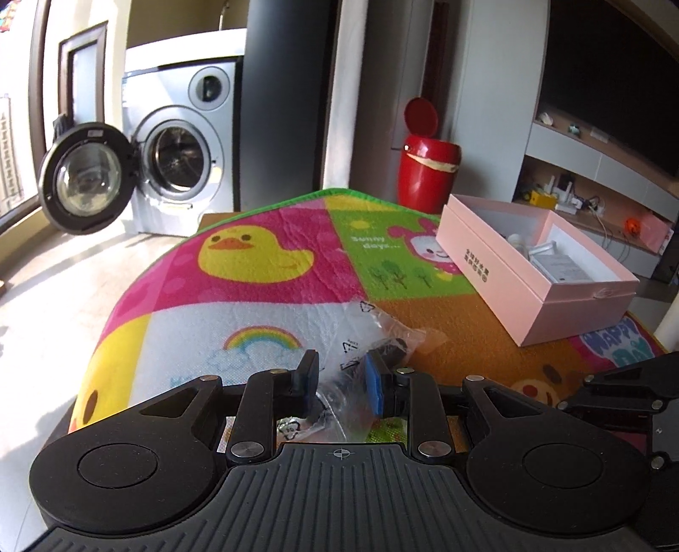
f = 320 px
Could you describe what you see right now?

My black gripper is in front of a clear plastic bag on a colorful cartoon-print mat, with an open pink box to the right and a washing machine with its door open in the background.

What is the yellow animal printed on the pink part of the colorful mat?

A duck.

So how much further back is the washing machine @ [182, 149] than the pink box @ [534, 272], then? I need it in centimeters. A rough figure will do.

Approximately 106 cm

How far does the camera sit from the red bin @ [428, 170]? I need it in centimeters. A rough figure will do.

Approximately 118 cm

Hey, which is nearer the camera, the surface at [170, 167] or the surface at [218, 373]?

The surface at [218, 373]

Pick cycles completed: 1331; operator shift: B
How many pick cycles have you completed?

1331 pick cycles.

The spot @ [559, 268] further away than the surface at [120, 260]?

No

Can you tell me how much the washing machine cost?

No, I can't tell its price.

